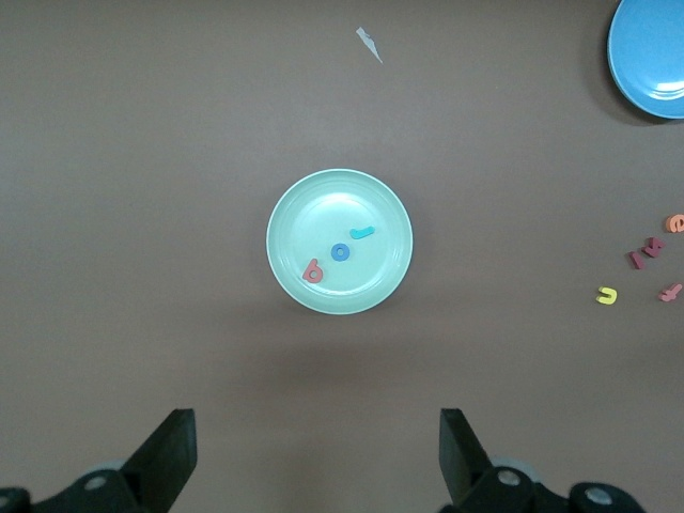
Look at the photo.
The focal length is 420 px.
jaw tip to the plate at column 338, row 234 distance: 42.6 centimetres
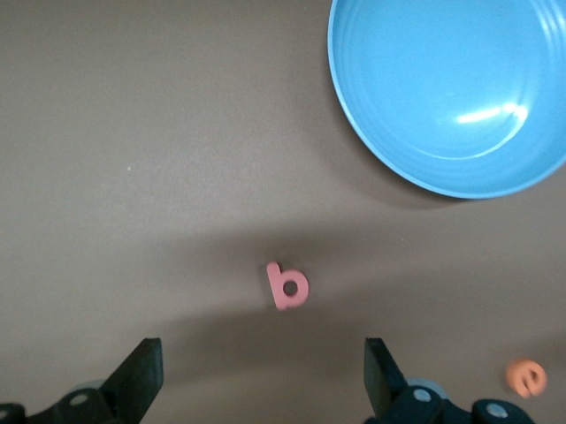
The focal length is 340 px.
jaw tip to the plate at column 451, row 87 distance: 21.8 centimetres
